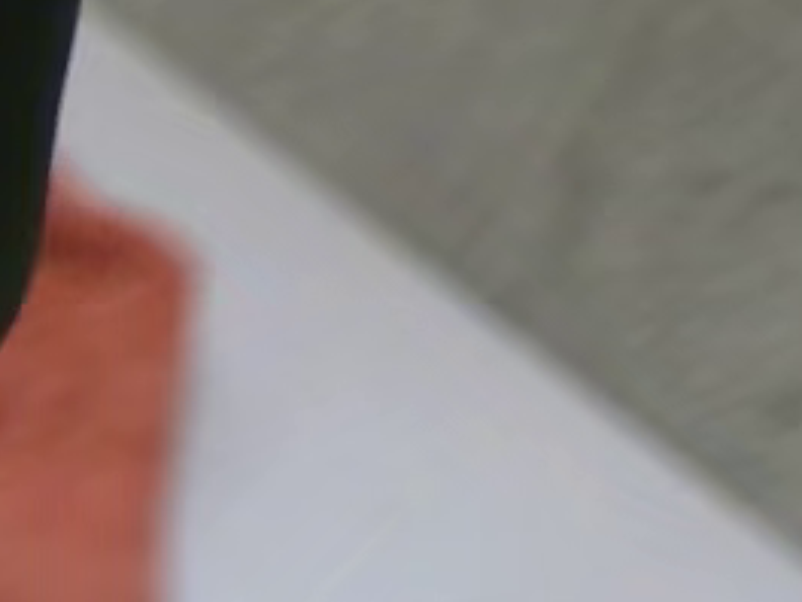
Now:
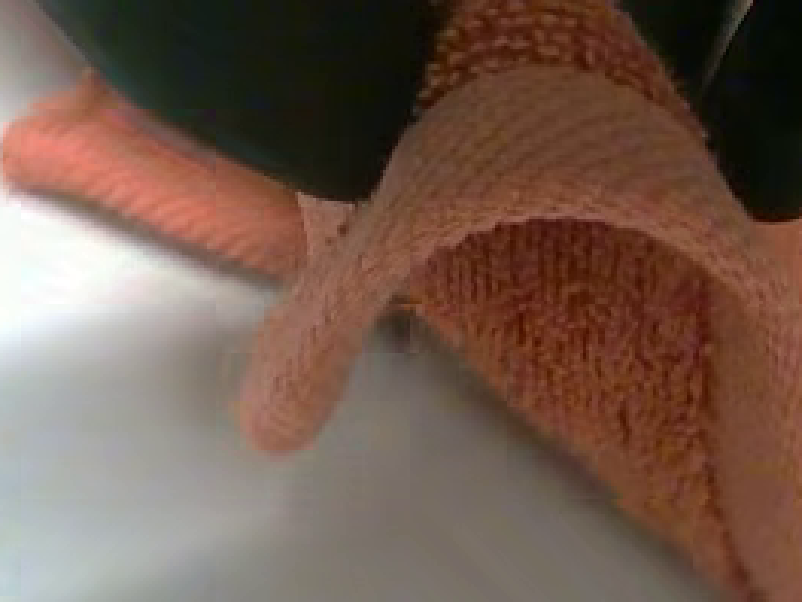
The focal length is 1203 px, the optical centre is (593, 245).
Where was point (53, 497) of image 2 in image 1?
out of view
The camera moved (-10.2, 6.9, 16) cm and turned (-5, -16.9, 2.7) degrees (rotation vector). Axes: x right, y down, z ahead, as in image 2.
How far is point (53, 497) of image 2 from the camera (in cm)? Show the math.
Match in image 1: out of view, so can't triangulate
Estimated depth ~ 16.8 cm
